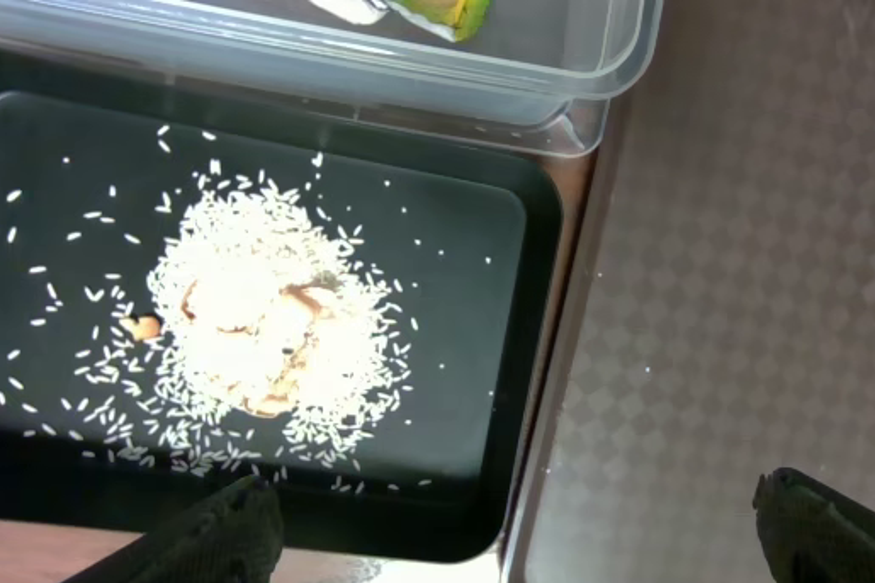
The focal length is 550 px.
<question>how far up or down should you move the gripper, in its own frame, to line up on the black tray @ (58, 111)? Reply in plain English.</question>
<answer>The up/down move of the end effector in its own frame that lines it up with the black tray @ (58, 111) is 4.3 cm up.</answer>
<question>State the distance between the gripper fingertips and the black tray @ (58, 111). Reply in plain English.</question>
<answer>Distance from the claw tips to the black tray @ (58, 111) is estimated at 28.1 cm.</answer>
